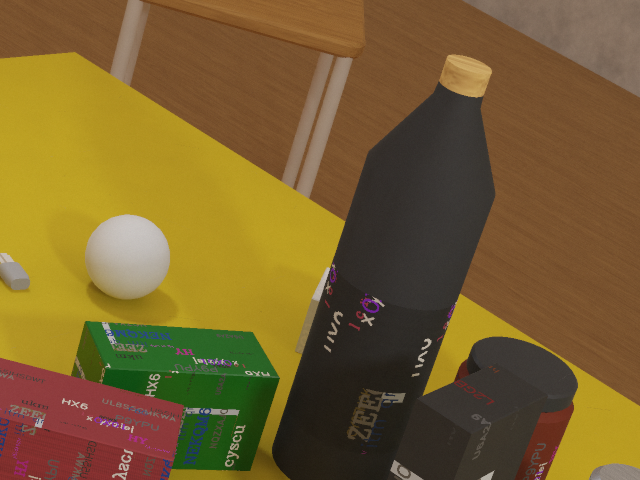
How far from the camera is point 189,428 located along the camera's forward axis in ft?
3.54

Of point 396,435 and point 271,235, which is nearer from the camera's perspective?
point 396,435

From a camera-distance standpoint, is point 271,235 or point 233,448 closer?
point 233,448

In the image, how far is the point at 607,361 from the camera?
3.09 meters

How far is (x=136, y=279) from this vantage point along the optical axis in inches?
49.23

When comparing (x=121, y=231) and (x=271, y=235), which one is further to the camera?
(x=271, y=235)

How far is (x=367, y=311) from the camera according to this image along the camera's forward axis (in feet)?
3.47

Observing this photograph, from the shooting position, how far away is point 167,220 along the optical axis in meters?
1.44

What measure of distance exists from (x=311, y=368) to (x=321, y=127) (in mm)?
1844

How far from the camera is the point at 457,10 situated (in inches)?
198.49

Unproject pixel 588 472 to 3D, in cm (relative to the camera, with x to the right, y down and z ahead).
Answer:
(20.7, 17.9, 125.0)

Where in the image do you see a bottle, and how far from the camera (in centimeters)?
[391,286], 104.8 centimeters

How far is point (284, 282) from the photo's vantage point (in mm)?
1394

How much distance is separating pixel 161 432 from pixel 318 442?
5.84 inches

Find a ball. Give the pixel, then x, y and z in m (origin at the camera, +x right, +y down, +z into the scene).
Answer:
(127, 257), at (-0.148, 0.013, 1.244)

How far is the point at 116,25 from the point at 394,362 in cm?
304.4

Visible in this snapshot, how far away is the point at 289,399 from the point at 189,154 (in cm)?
51.0

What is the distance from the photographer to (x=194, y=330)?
1.11 meters

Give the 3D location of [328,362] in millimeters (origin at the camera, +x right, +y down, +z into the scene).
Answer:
(6, 82, 1084)
